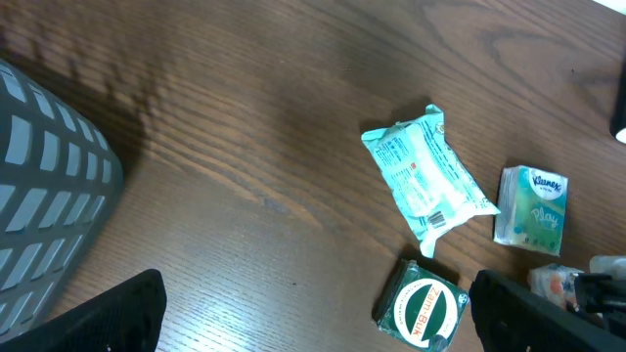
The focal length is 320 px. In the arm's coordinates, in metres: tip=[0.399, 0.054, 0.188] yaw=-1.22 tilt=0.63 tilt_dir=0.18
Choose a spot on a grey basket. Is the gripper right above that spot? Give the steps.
Grey basket: at (62, 180)
Going straight down, the gripper lands at: (288, 248)
Error right in the picture ≈ -0.133 m
Error up in the picture ≈ 0.043 m
Picture right, in the arm's axes = (cos(yaw), sin(yaw)) = (cos(-1.22), sin(-1.22)) = (0.344, -0.939)
Picture up, in the arm's axes = (-sin(yaw), cos(yaw)) = (0.939, 0.344)
Move = error right × picture right + error up × picture up = -0.133 × (0.344, -0.939) + 0.043 × (0.939, 0.344) = (-0.005, 0.140) m
New position = tip + move = (0.399, 0.054) + (-0.005, 0.140) = (0.394, 0.194) m
Distance to move = √((-0.005)² + 0.140²) = 0.140 m
Lined up (within 0.02 m)? 0.140 ≥ 0.02, so no
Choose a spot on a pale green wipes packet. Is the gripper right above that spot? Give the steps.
Pale green wipes packet: at (440, 198)
Going straight down, the gripper lands at: (288, 248)
Error right in the picture ≈ 0.128 m
Error up in the picture ≈ 0.045 m
Picture right, in the arm's axes = (cos(yaw), sin(yaw)) = (cos(-1.22), sin(-1.22)) = (0.344, -0.939)
Picture up, in the arm's axes = (-sin(yaw), cos(yaw)) = (0.939, 0.344)
Move = error right × picture right + error up × picture up = 0.128 × (0.344, -0.939) + 0.045 × (0.939, 0.344) = (0.086, -0.105) m
New position = tip + move = (0.399, 0.054) + (0.086, -0.105) = (0.485, -0.051) m
Distance to move = √(0.086² + (-0.105)²) = 0.136 m
Lined up (within 0.02 m)? 0.136 ≥ 0.02, so no
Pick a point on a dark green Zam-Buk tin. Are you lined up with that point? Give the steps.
Dark green Zam-Buk tin: at (418, 313)
Going straight down, the gripper lands at: (288, 248)
Error right in the picture ≈ 0.110 m
Error up in the picture ≈ -0.052 m
Picture right, in the arm's axes = (cos(yaw), sin(yaw)) = (cos(-1.22), sin(-1.22)) = (0.344, -0.939)
Picture up, in the arm's axes = (-sin(yaw), cos(yaw)) = (0.939, 0.344)
Move = error right × picture right + error up × picture up = 0.110 × (0.344, -0.939) + (-0.052) × (0.939, 0.344) = (-0.011, -0.121) m
New position = tip + move = (0.399, 0.054) + (-0.011, -0.121) = (0.388, -0.067) m
Distance to move = √((-0.011)² + (-0.121)²) = 0.121 m
Lined up (within 0.02 m)? 0.121 ≥ 0.02, so no
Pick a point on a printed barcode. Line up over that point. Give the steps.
Printed barcode: at (435, 219)
Going straight down, the gripper lands at: (288, 248)
Error right in the picture ≈ 0.125 m
Error up in the picture ≈ 0.027 m
Picture right, in the arm's axes = (cos(yaw), sin(yaw)) = (cos(-1.22), sin(-1.22)) = (0.344, -0.939)
Picture up, in the arm's axes = (-sin(yaw), cos(yaw)) = (0.939, 0.344)
Move = error right × picture right + error up × picture up = 0.125 × (0.344, -0.939) + 0.027 × (0.939, 0.344) = (0.068, -0.108) m
New position = tip + move = (0.399, 0.054) + (0.068, -0.108) = (0.467, -0.054) m
Distance to move = √(0.068² + (-0.108)²) = 0.128 m
Already lined up (within 0.02 m)? 0.128 ≥ 0.02, so no
